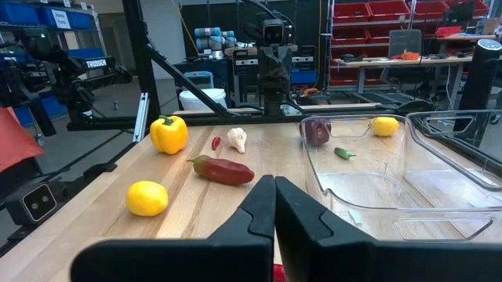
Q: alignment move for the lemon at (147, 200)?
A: About 159 millimeters left and 146 millimeters down.
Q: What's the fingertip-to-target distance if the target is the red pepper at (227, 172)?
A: The red pepper at (227, 172) is 341 millimeters away.
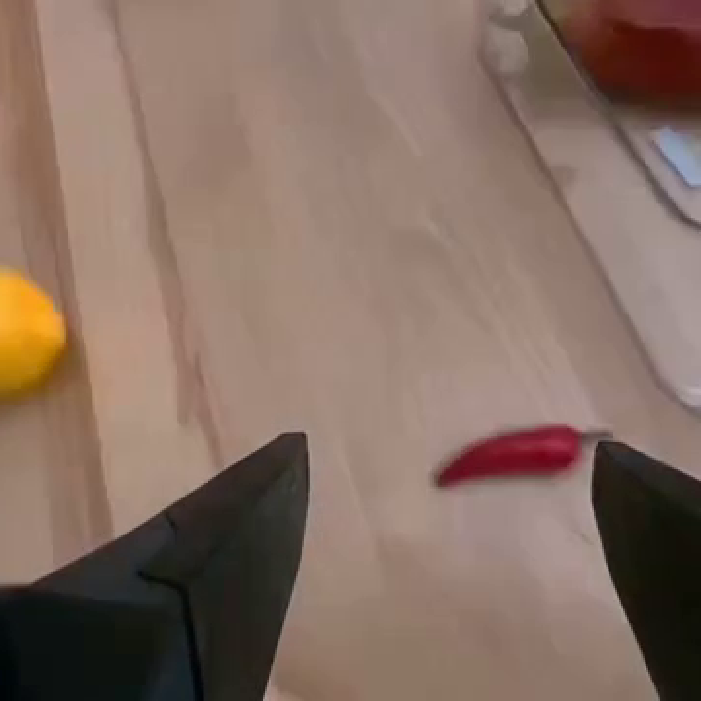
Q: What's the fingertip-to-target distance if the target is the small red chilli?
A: The small red chilli is 125 millimeters away.
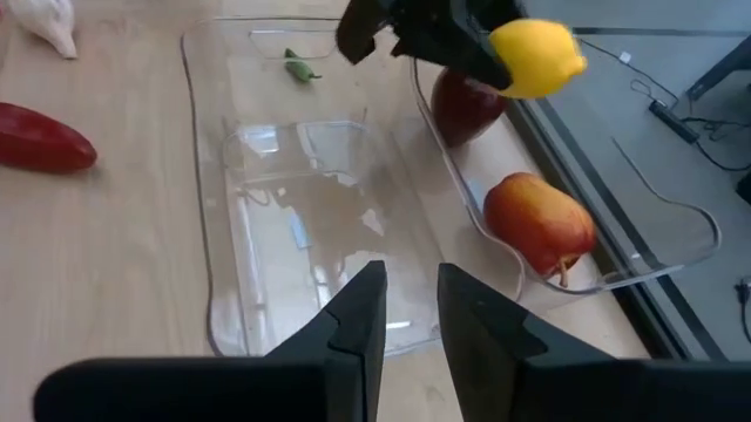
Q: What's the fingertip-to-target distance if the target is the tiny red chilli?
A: The tiny red chilli is 321 millimeters away.
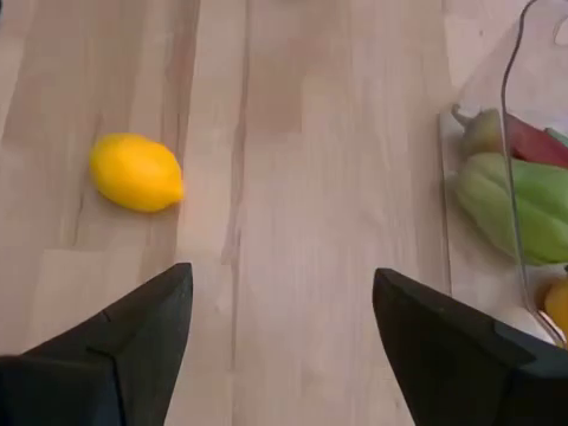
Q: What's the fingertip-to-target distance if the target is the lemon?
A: The lemon is 171 millimeters away.
